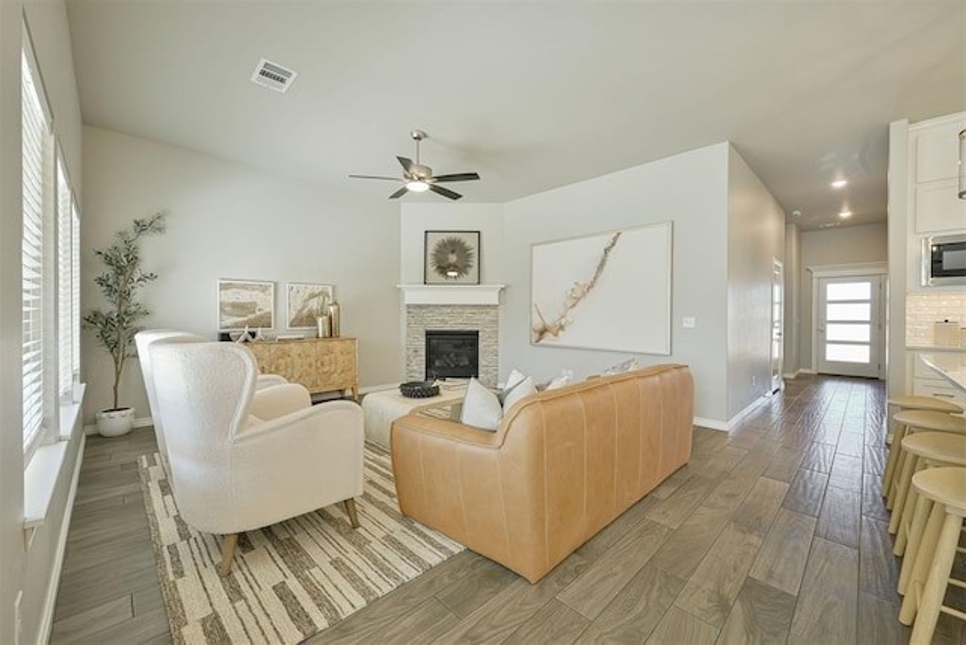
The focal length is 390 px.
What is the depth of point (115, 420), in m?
3.823
